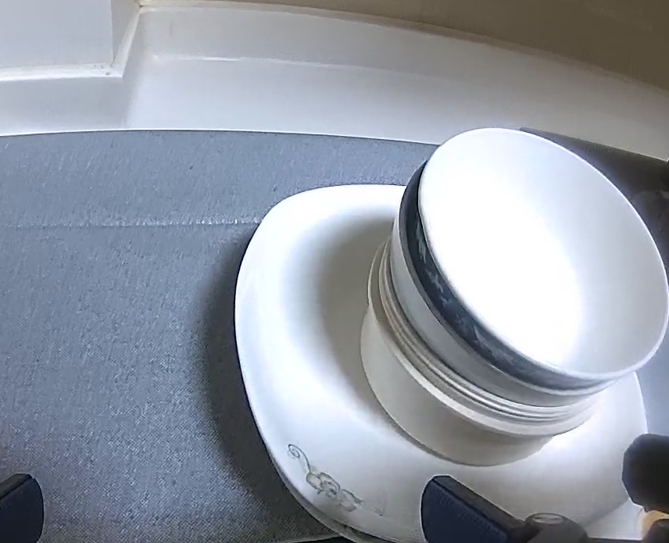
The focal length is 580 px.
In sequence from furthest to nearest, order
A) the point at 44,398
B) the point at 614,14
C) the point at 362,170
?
the point at 614,14 > the point at 362,170 > the point at 44,398

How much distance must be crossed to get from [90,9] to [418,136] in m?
0.27

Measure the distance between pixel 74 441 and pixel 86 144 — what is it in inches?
8.65

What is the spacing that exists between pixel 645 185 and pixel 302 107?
0.33m

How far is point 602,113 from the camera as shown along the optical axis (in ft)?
1.87

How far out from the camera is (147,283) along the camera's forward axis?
0.29m

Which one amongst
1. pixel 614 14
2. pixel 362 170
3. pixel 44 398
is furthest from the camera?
pixel 614 14

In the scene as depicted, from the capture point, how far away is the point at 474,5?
19.67 inches

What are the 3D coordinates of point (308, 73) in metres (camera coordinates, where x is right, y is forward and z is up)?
(-0.019, 0.508, 0.180)

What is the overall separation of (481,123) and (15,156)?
1.263 feet

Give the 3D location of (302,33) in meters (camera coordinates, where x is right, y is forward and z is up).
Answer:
(-0.023, 0.492, 0.213)

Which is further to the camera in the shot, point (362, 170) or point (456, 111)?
point (456, 111)

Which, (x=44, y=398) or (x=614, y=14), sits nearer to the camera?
(x=44, y=398)

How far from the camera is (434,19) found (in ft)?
1.67

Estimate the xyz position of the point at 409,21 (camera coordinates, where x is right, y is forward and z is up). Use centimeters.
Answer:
(7.6, 50.7, 23.3)

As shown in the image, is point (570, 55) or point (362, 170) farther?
point (570, 55)

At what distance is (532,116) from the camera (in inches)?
21.68

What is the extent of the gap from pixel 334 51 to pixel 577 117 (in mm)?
267

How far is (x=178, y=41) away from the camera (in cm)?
47.8

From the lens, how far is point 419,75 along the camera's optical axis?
53.1cm

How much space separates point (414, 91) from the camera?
20.63 inches

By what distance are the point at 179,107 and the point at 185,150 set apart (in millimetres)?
84

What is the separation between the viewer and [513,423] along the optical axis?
0.628 ft
